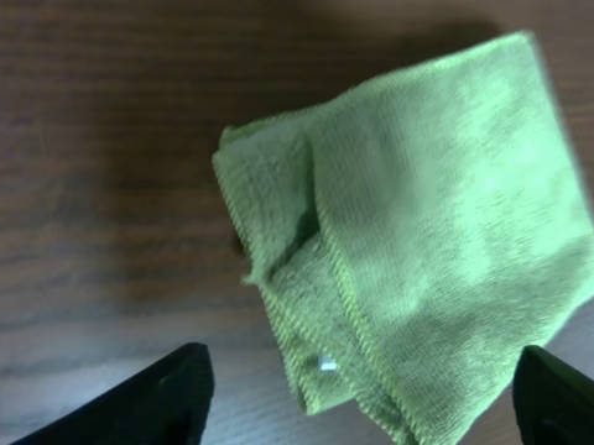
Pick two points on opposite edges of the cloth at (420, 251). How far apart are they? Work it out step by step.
True size ≈ 12.3 cm
Opposite edges: (365, 83), (475, 418)
Size in pixels = √((475 − 365)² + (418 − 83)²) = 353 px
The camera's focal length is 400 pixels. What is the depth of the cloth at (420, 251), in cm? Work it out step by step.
Depth = focal length × true size ÷ size in pixels = 400 × 12.3 ÷ 353 = 13.9 cm
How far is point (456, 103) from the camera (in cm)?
14.6
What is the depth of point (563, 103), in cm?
22.3
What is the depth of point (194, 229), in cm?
14.9
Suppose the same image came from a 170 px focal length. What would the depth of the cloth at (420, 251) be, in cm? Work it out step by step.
Depth = focal length × true size ÷ size in pixels = 170 × 12.3 ÷ 353 = 5.9 cm
